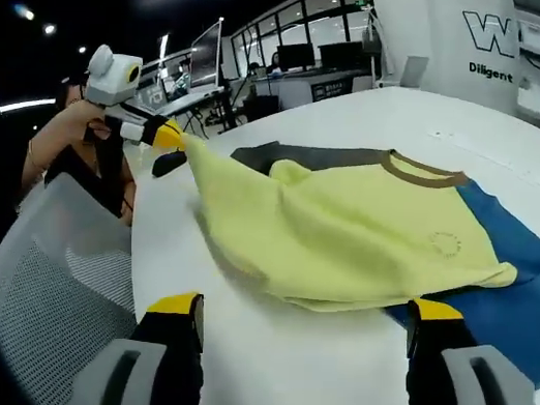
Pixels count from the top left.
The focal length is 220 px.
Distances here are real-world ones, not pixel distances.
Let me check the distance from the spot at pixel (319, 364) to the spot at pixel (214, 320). 9.2 cm
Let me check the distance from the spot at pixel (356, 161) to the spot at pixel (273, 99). 235.1 cm
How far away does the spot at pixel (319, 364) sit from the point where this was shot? 11.5 cm
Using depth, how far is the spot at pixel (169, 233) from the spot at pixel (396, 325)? 28.2 cm
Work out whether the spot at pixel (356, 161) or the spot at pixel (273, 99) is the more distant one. the spot at pixel (273, 99)
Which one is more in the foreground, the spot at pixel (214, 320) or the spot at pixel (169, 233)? the spot at pixel (214, 320)
